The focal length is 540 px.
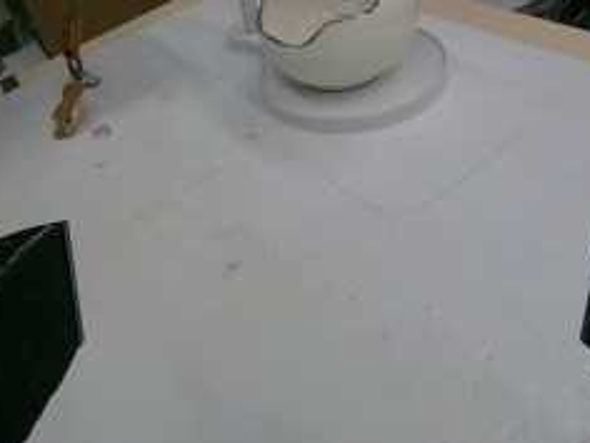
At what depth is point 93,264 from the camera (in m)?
0.380

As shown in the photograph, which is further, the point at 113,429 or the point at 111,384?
the point at 111,384

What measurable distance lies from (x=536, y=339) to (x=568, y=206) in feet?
0.337

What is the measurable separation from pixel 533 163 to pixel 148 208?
0.279m

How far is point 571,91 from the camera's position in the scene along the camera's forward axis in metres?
0.426

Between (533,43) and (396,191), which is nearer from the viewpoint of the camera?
(396,191)

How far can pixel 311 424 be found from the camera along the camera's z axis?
0.886 feet

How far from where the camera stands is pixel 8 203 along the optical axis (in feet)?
1.481

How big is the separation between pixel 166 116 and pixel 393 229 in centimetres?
26.2

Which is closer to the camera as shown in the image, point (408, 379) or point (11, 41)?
point (408, 379)

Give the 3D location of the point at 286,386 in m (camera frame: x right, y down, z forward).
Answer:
(-0.005, 0.087, 0.287)

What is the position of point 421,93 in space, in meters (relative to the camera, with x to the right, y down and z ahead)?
(0.100, -0.101, 0.436)

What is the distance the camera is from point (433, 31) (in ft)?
1.759

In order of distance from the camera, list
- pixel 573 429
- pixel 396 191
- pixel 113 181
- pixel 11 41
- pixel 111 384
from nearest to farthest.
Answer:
pixel 573 429 → pixel 111 384 → pixel 396 191 → pixel 113 181 → pixel 11 41

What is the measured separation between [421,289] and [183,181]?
0.211m

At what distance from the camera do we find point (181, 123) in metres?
0.494

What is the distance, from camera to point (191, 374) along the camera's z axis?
303mm

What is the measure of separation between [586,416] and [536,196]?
14.8cm

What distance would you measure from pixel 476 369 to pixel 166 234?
226 millimetres

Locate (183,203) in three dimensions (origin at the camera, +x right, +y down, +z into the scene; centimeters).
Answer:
(-8.5, -1.3, 41.1)

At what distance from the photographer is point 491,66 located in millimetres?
470

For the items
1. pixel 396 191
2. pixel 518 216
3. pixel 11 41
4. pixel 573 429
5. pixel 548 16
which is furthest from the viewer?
pixel 11 41

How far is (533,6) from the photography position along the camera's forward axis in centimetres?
168.4
